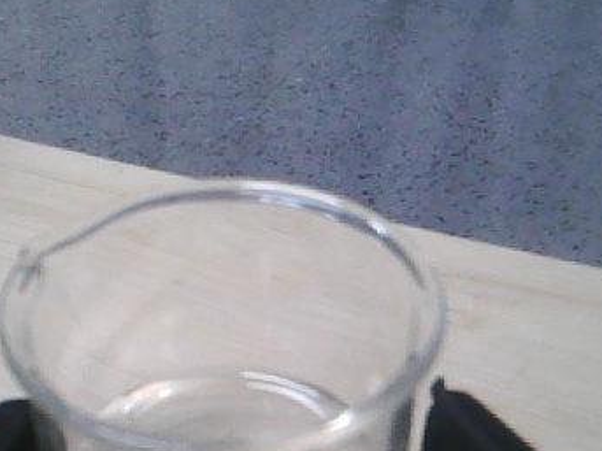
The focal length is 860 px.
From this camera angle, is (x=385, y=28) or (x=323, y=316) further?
(x=385, y=28)

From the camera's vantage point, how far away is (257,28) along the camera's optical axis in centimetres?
40.0

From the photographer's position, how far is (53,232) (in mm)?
216

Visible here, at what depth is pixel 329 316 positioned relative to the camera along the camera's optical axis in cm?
19.3

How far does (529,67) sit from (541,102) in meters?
0.037

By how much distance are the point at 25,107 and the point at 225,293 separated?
0.531ft

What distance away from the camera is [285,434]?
154 millimetres

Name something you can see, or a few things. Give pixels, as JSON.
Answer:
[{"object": "beaker", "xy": [222, 423]}]

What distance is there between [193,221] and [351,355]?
0.208 ft

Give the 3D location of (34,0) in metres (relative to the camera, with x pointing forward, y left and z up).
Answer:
(0.429, 0.135, 0.114)

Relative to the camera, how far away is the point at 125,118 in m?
0.315

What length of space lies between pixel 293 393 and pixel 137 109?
0.594 ft

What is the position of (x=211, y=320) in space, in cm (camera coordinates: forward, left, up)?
(18.9, 2.0, -2.1)

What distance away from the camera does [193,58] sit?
1.199ft

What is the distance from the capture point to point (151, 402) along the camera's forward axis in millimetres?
166

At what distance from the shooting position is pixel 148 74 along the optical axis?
0.350 m

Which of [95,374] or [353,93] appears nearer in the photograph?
[95,374]

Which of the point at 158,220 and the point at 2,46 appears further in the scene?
the point at 2,46
